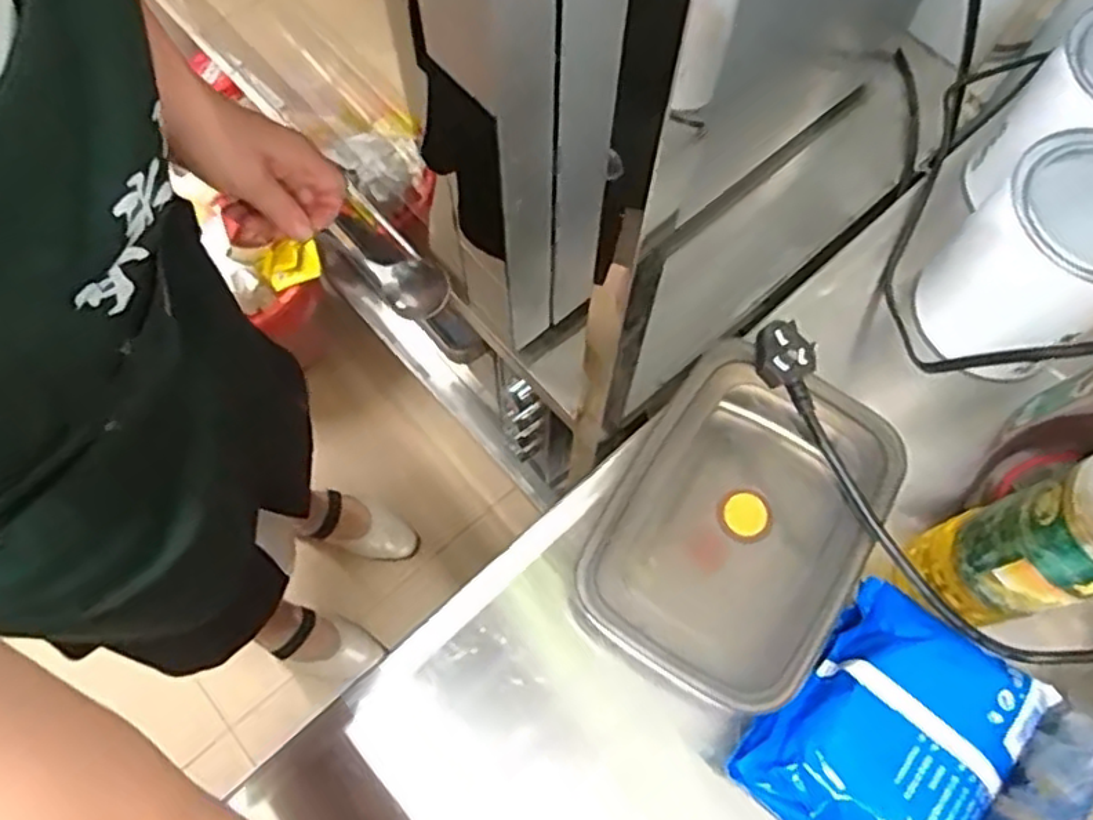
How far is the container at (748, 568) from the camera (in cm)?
48.0
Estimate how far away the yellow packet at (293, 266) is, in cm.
118.0
